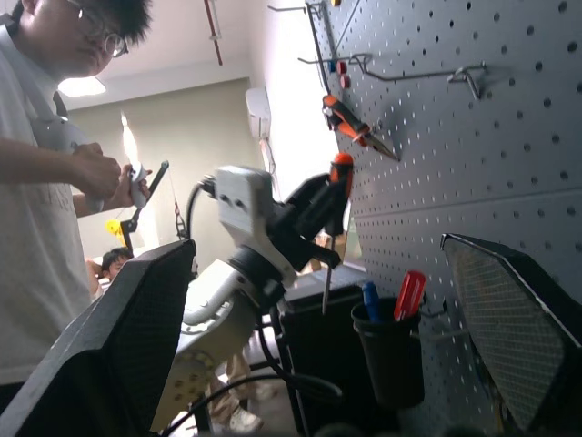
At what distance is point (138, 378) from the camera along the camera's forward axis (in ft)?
0.222

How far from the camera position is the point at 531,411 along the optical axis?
0.228 feet

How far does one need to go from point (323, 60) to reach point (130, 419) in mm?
673

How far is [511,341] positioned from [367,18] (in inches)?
18.54

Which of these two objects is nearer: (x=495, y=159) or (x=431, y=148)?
(x=495, y=159)

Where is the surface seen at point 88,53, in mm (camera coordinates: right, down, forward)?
(-429, -366, 764)

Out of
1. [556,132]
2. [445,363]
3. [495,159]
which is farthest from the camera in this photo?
[445,363]

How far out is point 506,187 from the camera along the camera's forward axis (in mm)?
276

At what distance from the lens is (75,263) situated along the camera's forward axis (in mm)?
784

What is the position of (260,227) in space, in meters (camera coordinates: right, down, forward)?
(-0.020, 0.005, 0.280)

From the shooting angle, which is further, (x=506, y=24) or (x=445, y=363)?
(x=445, y=363)

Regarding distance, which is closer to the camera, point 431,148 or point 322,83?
point 431,148

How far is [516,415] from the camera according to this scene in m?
0.073

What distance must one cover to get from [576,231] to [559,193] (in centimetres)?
2.6

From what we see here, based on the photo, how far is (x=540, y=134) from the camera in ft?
0.761

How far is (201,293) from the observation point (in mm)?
284

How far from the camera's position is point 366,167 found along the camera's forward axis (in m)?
0.583

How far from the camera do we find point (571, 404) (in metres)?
0.063

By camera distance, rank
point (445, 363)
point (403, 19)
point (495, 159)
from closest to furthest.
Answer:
point (495, 159)
point (403, 19)
point (445, 363)

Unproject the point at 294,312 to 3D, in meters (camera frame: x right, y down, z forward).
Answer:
(0.018, 0.199, 0.780)

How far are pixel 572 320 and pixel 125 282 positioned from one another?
0.084 metres

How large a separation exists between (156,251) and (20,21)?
93.0 centimetres

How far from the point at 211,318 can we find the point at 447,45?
0.298 m
